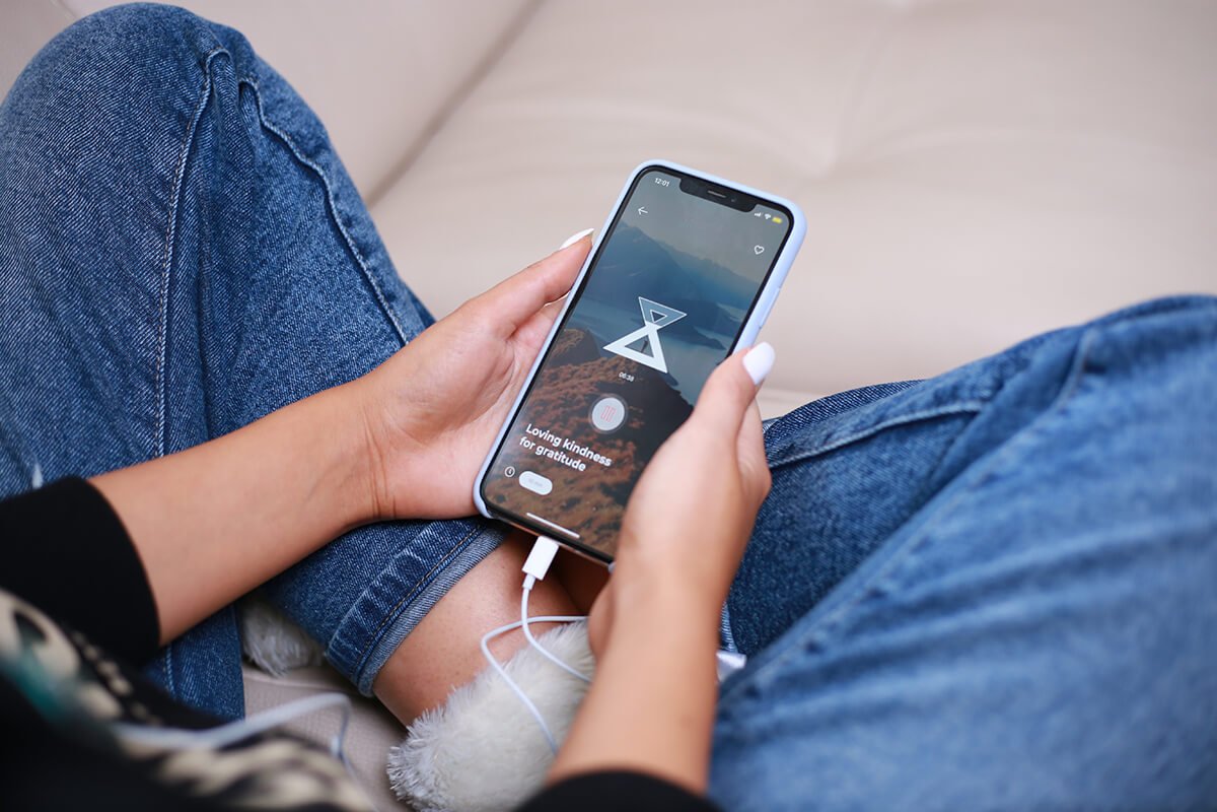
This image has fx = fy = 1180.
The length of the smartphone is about 15 cm.
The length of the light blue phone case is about 16 cm.
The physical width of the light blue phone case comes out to 7 cm.
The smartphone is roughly 6 cm across.
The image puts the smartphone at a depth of 44 cm.
